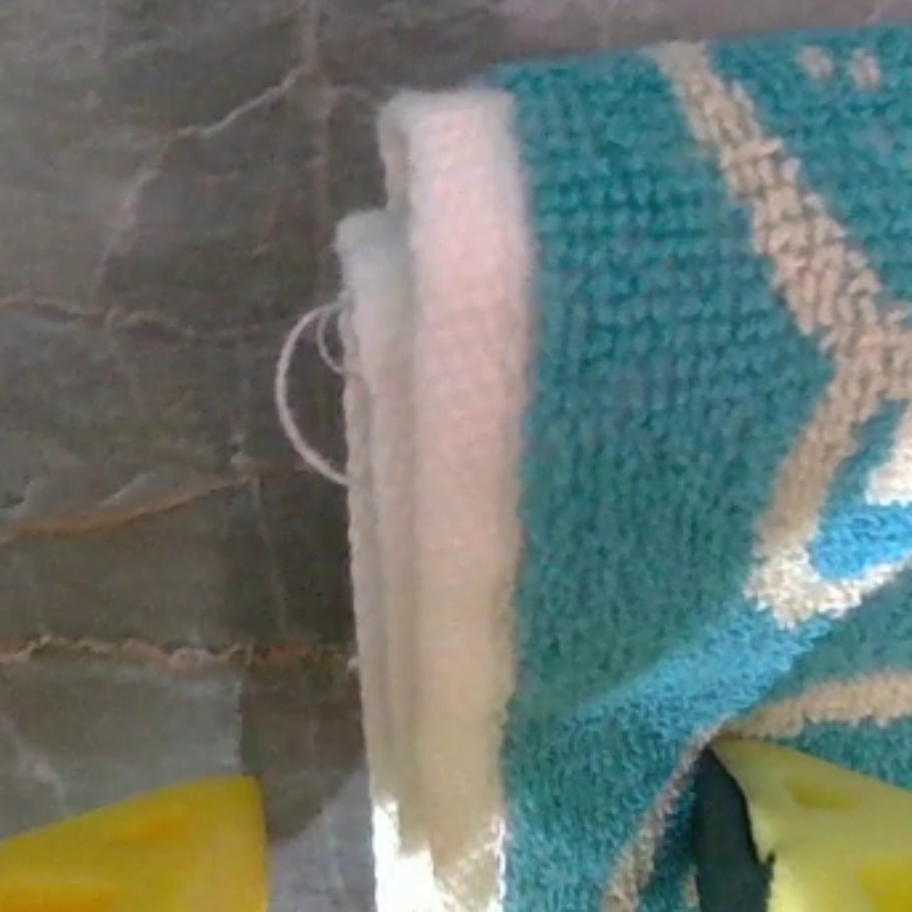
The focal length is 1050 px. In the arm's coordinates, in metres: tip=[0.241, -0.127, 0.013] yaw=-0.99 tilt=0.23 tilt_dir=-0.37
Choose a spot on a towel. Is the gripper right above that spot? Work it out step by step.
Towel: pixel (833, 394)
Where the gripper would land: (476, 799)
Offset right in the picture ≈ 0.027 m
Offset up in the picture ≈ 0.039 m
Picture right, in the arm's axes = (cos(yaw), sin(yaw)) = (cos(-0.99), sin(-0.99)) = (0.549, -0.836)
Picture up, in the arm's axes = (-sin(yaw), cos(yaw)) = (0.836, 0.549)
Move = offset right × picture right + offset up × picture up = 0.027 × (0.549, -0.836) + 0.039 × (0.836, 0.549) = (0.047, -0.001) m
New position = tip + move = (0.241, -0.127) + (0.047, -0.001) = (0.288, -0.128) m
Distance to move = √(0.047² + (-0.001)²) = 0.047 m
Lined up (within 0.02 m)? 0.047 ≥ 0.02, so no
